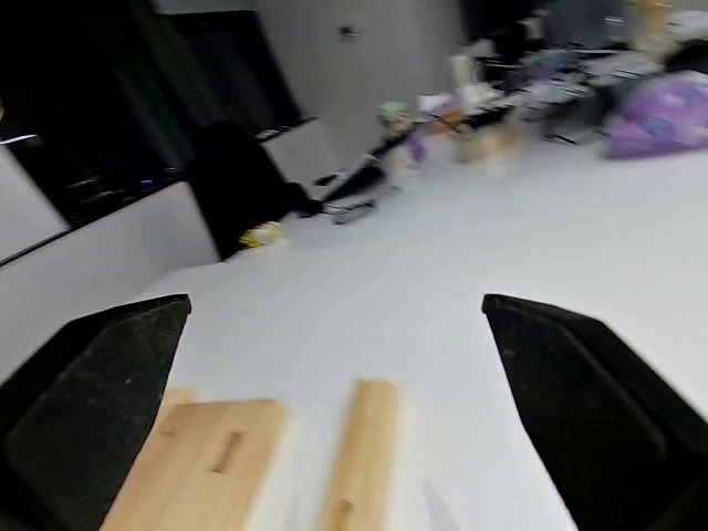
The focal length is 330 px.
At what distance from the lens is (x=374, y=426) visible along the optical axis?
0.231 metres

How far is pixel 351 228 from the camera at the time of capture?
688 mm

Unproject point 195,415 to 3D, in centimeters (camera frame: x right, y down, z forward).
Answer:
(-14.1, 12.4, 32.2)

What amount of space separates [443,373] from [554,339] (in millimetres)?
220

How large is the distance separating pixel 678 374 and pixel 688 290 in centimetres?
8.7

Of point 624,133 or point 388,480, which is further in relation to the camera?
point 624,133

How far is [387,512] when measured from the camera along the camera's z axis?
0.202m

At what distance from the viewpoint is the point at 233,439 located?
27.2 cm

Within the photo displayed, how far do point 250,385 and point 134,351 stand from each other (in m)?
0.312

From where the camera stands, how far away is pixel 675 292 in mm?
253

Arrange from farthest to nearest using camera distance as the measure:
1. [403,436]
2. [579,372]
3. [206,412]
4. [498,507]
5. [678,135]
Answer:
[678,135] → [206,412] → [403,436] → [498,507] → [579,372]

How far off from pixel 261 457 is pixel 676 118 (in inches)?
23.10

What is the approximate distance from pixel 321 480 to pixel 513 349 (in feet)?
0.677

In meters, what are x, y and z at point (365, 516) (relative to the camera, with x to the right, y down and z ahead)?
(0.012, 0.128, 0.186)

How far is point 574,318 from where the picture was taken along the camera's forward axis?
0.221 feet

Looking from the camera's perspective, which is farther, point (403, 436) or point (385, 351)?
point (385, 351)

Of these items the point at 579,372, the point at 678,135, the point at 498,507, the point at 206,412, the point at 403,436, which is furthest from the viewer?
the point at 678,135

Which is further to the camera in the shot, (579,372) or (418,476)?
(418,476)

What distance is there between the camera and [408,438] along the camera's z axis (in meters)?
0.237

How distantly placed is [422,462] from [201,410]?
213 millimetres

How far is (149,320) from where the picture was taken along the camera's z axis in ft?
0.263

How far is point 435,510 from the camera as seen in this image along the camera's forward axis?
19.4 centimetres

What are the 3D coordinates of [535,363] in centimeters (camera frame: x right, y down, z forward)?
(4.2, 1.7, 7.3)
